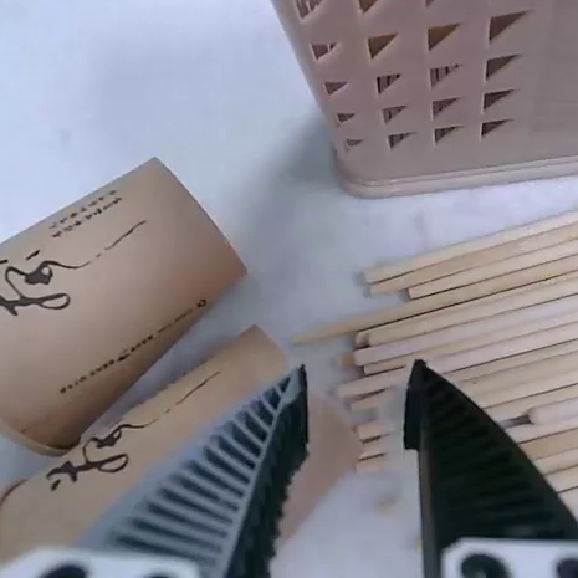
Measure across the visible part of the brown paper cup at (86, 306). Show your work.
Physical size ≈ 5.7 cm
Edges: (16, 236), (147, 367)
Size in the image = √((147 − 16)² + (367 − 236)²) = 185 px
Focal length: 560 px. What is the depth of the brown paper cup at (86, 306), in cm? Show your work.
Distance = focal length × physical size / size in the image = 560 × 5.7 / 185 = 17.3 cm
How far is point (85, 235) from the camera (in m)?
0.172
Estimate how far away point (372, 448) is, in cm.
19.3
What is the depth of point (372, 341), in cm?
20.2
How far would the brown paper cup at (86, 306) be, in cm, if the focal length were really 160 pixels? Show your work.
Distance = focal length × physical size / size in the image = 160 × 5.7 / 185 = 4.9 cm
